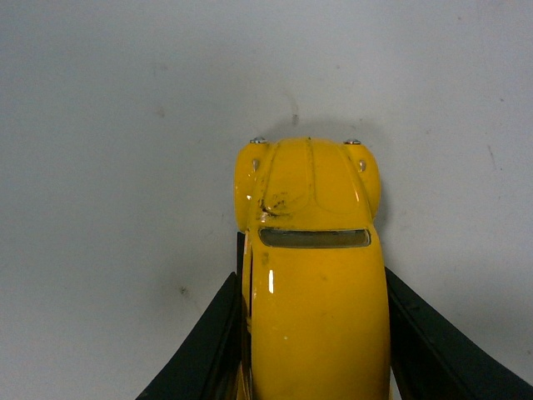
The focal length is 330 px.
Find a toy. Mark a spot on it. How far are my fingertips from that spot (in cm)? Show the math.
Where the fingertips would meet: pixel (292, 278), depth ≈ 10.0 cm
Toy: pixel (315, 337), depth ≈ 7.6 cm
Forward = object depth - fingertip depth = 7.6 - 10.0 = -2.4 cm
Right of the fingertips ≈ 0.3 cm
Down from the fingertips ≈ 0.8 cm
Straight-line distance = √(forward² + right² + down²) = √((-2.4)² + 0.3² + 0.8²) = 2.5 cm
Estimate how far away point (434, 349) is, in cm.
6.7
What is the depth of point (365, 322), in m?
0.078
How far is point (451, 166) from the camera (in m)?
0.134
